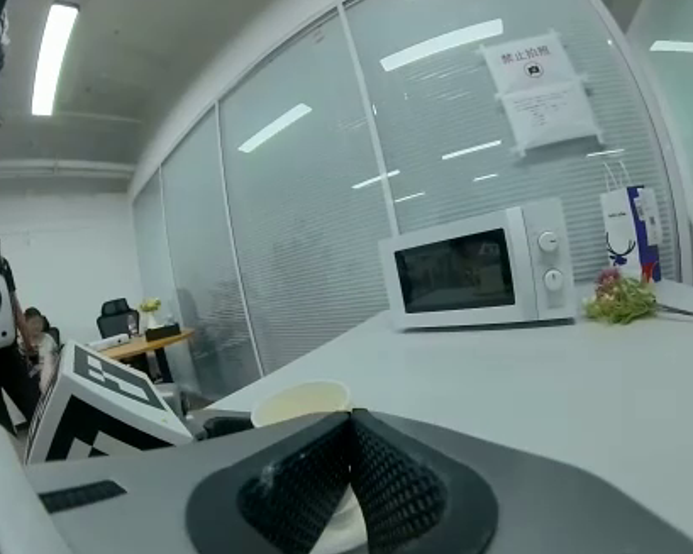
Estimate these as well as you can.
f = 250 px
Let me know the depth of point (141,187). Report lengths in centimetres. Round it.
243 cm
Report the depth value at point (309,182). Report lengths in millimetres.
1225 mm
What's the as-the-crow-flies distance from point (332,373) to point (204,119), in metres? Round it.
2.13 m
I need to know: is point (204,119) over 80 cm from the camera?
Yes
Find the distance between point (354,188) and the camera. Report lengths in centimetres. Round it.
110 cm
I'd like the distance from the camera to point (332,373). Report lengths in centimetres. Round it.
48 cm
